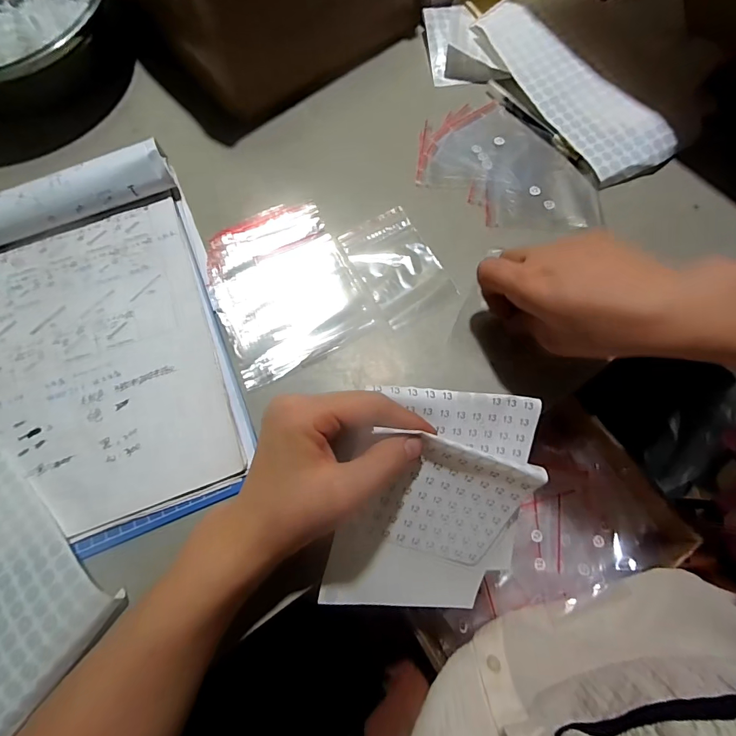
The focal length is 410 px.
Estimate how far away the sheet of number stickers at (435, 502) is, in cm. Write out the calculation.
Opposite edges: (319, 601), (539, 400)
Real size ≈ 20.1 cm
Apparent size = √((539 - 319)² + (601 - 400)²) = 298 px
Depth = focal length × real size / apparent size = 410 × 20.1 / 298 = 27.7 cm
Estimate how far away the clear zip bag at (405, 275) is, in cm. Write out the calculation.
Opposite edges: (369, 220), (423, 312)
Real size ≈ 9.3 cm
Apparent size = √((423 - 369)² + (312 - 220)²) = 107 px
Depth = focal length × real size / apparent size = 410 × 9.3 / 107 = 35.6 cm
